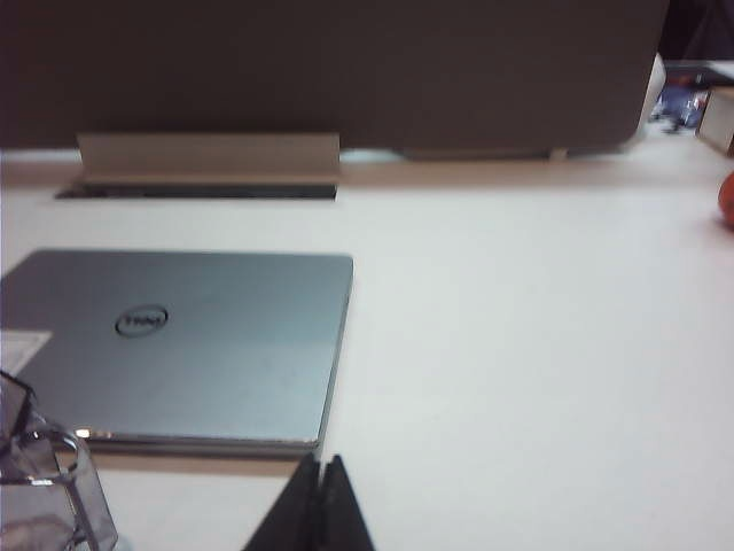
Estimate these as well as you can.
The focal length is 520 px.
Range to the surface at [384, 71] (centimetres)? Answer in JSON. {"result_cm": 68.9}
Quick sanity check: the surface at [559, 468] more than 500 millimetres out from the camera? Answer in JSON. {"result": false}
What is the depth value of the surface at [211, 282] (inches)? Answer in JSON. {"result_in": 18.5}
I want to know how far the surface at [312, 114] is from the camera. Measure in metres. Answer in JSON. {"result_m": 0.726}
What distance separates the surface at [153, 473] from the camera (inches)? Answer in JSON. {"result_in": 12.8}
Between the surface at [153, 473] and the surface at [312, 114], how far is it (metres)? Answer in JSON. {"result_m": 0.531}
